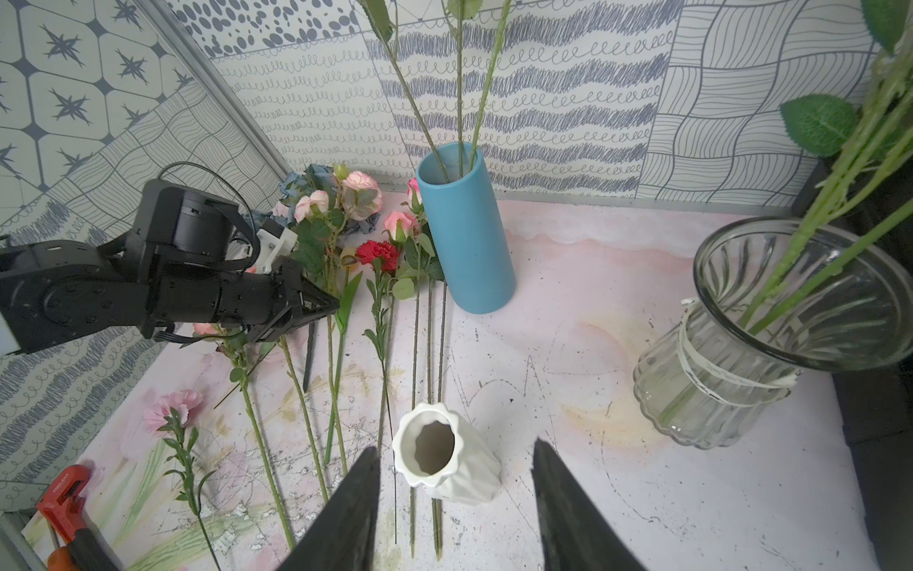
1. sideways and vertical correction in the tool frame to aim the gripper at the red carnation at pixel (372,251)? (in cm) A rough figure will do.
Left: 13 cm, then down: 10 cm.
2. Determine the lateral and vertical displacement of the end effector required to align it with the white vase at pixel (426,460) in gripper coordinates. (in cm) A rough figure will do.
Left: 2 cm, then down: 13 cm.
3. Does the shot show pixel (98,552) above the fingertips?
No.
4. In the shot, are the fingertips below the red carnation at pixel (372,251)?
Yes.
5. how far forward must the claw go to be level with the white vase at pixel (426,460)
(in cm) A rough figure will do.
Approx. 10 cm.
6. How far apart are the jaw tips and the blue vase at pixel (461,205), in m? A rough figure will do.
Approx. 0.26 m.
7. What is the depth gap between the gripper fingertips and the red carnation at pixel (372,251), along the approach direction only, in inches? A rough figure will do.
Approx. 16 in.
